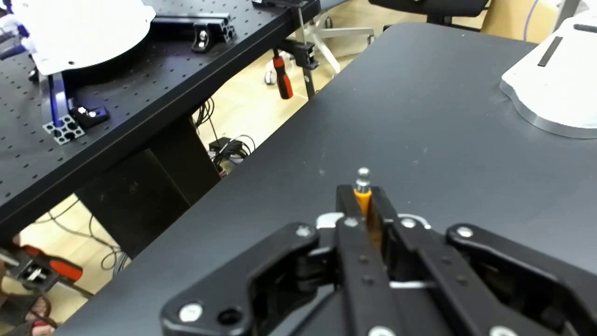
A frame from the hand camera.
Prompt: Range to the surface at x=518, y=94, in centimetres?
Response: 49.0 centimetres

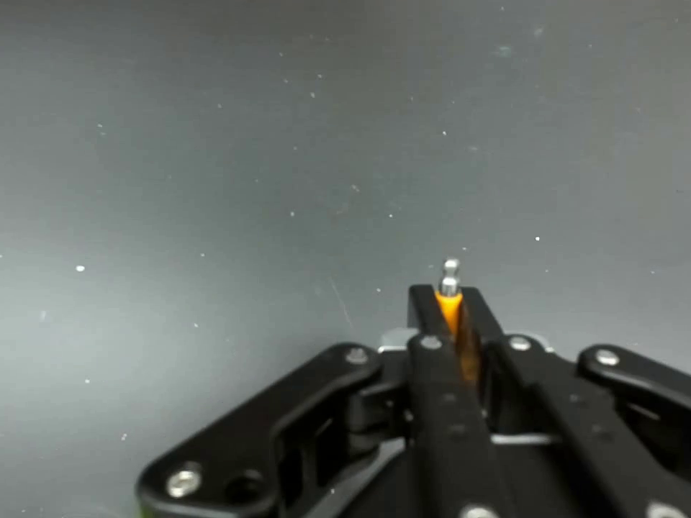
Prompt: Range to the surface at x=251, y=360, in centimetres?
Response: 23.7 centimetres

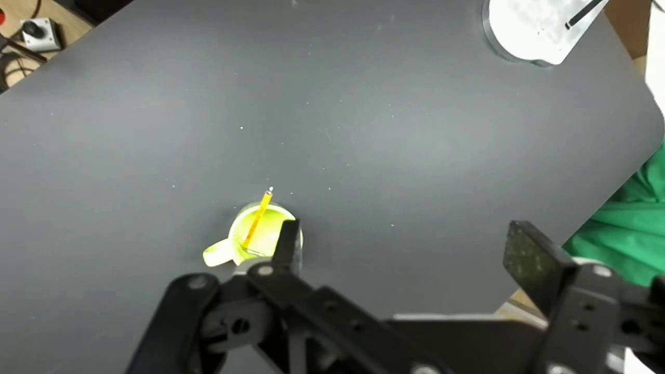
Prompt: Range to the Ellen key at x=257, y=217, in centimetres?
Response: 49.1 centimetres

